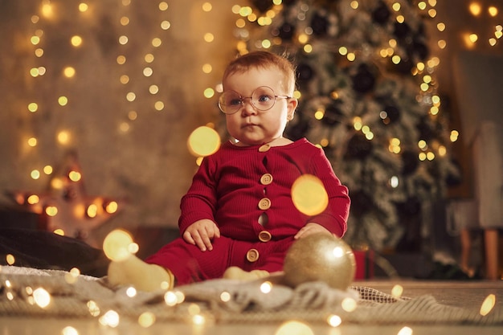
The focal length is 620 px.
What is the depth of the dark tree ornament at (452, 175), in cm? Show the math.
Edge pixels: (454, 158), (448, 187)
True size ≈ 14.9 cm
Size in the image = √((454 - 448)² + (187 - 158)²) = 30 px
Distance from the camera = focal length · true size / size in the image = 620 · 14.9 / 30 = 307.9 cm
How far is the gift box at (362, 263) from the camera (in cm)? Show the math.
Edge pixels: (363, 251), (363, 280)
True size ≈ 12.0 cm
Size in the image = 280 - 251 = 29 px
Distance from the camera = focal length · true size / size in the image = 620 · 12.0 / 29 = 256.6 cm
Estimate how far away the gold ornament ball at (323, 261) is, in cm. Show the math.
Edge pixels: (283, 261), (355, 261)
True size ≈ 11.1 cm
Size in the image = 355 - 283 = 72 px
Distance from the camera = focal length · true size / size in the image = 620 · 11.1 / 72 = 95.6 cm
